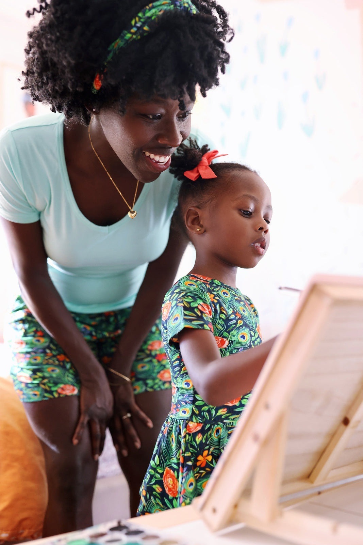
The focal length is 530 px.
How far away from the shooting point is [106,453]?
66.5 inches

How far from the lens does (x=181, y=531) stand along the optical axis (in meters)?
0.55

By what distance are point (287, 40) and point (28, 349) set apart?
1.84 metres

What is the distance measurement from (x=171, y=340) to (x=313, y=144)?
5.43 feet

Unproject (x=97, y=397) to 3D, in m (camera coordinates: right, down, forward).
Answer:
(-0.21, 0.30, 1.29)

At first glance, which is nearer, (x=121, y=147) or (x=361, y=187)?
(x=121, y=147)

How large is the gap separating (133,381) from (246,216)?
1.85 feet

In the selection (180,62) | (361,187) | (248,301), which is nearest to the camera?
(180,62)

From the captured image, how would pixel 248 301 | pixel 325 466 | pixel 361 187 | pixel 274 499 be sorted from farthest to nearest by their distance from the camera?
pixel 361 187 > pixel 248 301 > pixel 325 466 > pixel 274 499

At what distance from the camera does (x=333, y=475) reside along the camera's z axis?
0.65 metres

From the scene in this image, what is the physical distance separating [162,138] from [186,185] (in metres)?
0.18

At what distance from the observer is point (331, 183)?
2.28m

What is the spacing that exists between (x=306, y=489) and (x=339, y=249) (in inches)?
69.6

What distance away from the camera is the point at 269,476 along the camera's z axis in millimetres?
508

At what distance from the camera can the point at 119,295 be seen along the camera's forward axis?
1.43 meters

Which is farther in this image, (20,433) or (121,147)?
(20,433)

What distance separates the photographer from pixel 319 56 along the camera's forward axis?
2285mm

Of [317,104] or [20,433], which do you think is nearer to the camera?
[20,433]

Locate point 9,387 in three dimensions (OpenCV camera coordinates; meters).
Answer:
(-0.48, 0.32, 1.48)

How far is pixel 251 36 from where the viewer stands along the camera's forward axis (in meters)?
2.51

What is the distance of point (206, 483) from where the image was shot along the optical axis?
3.04ft

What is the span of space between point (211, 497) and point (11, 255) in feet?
3.06

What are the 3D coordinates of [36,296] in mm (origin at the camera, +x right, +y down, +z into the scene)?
(-355, 58, 1296)
